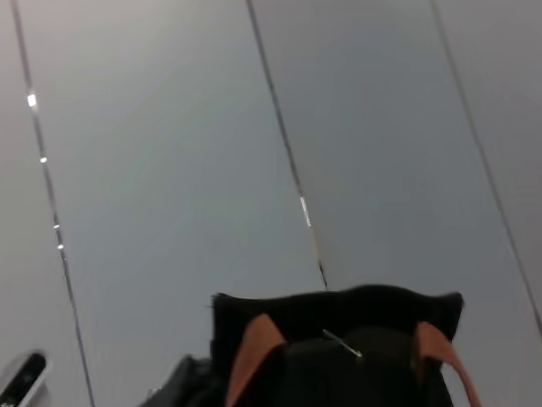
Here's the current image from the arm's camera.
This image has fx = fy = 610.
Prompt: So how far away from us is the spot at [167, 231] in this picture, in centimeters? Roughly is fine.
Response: approx. 93 cm

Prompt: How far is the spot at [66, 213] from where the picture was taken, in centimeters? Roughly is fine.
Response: approx. 88 cm

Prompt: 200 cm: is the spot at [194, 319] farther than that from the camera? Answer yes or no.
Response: no

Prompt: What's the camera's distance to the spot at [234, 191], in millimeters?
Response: approx. 982 mm

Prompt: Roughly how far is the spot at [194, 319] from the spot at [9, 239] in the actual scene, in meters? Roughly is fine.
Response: approx. 0.29 m

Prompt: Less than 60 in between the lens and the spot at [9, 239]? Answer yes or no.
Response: yes

